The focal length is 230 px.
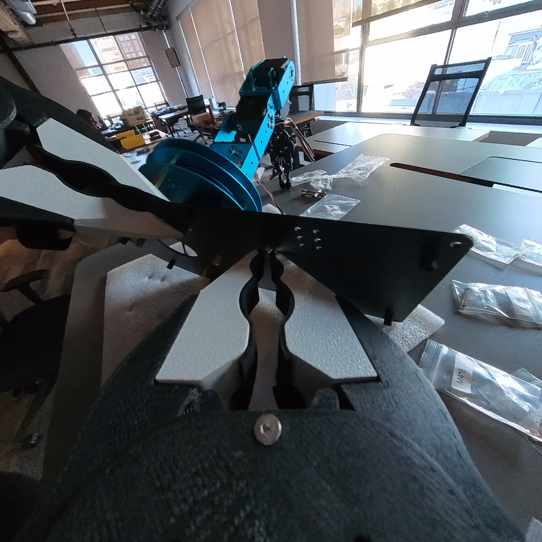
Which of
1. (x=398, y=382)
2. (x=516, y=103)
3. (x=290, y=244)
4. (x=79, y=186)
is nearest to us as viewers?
(x=398, y=382)

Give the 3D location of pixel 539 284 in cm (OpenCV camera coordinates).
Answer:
(24.1, 1.3, 20.4)

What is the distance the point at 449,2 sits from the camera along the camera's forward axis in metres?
2.403

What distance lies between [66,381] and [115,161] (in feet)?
0.691

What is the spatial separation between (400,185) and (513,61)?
342.3 cm

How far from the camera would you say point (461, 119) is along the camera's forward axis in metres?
1.833

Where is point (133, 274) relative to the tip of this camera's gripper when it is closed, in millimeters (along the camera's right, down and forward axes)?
(-193, 19, 169)

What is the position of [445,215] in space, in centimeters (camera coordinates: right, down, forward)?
(23.1, -7.4, 30.1)

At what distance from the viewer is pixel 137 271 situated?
1.068ft

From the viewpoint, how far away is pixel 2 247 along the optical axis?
3219 millimetres

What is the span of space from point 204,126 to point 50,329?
362.4 cm

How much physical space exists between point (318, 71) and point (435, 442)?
17.311 ft

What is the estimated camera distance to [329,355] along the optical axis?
0.232 feet

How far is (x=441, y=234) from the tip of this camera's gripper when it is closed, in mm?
94

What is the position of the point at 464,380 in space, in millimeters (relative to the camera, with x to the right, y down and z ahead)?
(134, 76, 157)

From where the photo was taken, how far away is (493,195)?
313 millimetres

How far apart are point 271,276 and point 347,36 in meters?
4.832

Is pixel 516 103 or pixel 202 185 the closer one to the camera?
pixel 202 185

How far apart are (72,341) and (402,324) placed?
0.342 m

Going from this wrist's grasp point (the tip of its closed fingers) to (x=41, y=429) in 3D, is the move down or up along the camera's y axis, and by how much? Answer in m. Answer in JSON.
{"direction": "down", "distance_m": 0.865}

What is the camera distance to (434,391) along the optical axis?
2.41 inches

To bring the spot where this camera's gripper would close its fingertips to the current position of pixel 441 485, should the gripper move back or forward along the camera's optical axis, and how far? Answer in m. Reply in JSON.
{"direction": "back", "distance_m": 0.111}

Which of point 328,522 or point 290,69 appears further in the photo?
point 290,69

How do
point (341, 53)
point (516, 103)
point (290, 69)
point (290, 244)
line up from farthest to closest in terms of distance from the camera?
point (341, 53)
point (516, 103)
point (290, 69)
point (290, 244)

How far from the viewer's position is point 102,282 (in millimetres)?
326

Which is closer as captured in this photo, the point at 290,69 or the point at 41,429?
the point at 290,69

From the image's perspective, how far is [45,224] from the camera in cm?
13.0
